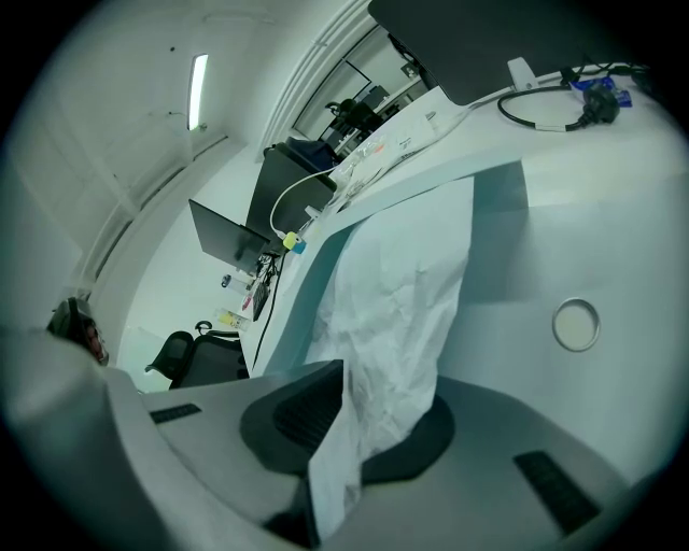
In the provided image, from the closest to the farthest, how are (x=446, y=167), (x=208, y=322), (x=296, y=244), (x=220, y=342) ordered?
1. (x=446, y=167)
2. (x=296, y=244)
3. (x=220, y=342)
4. (x=208, y=322)

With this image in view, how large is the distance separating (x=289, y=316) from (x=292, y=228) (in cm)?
62.4

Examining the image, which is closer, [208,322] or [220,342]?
[220,342]

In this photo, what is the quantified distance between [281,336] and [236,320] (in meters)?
0.726

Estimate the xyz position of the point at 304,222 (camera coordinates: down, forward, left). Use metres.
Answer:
(-0.234, 0.642, 0.178)

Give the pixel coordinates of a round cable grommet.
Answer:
(575, 325)

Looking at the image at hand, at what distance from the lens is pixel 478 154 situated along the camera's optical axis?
2.65 inches

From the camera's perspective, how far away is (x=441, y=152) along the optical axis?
7.54 inches

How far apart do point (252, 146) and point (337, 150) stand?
2246mm

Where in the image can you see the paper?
(404,292)

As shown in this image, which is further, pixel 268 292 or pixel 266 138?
pixel 266 138

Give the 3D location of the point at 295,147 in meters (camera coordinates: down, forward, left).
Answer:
(-0.994, 1.012, 0.392)

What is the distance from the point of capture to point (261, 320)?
56.7 centimetres

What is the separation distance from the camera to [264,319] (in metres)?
0.533

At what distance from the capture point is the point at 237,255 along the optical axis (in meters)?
0.821

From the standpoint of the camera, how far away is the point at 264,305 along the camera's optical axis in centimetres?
63.3

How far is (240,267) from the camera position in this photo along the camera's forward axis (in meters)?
1.009

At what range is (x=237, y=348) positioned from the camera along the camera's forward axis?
817mm

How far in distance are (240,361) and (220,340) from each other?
0.253m
